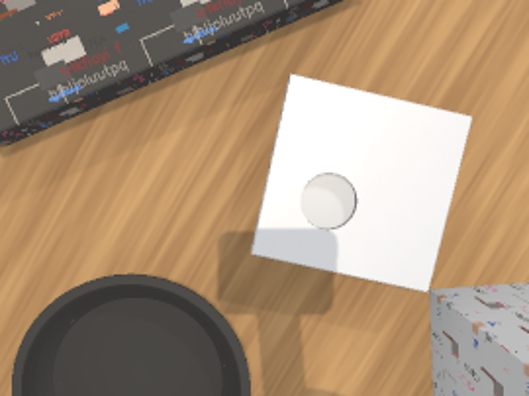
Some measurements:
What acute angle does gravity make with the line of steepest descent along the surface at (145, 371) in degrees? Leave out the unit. 90
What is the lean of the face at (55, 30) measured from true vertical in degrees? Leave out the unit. 90
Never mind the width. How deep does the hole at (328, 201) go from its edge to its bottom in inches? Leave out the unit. 0.3
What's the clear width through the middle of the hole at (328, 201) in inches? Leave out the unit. 0.9
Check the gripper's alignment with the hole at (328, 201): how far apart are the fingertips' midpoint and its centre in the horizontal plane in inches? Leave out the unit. 2.1
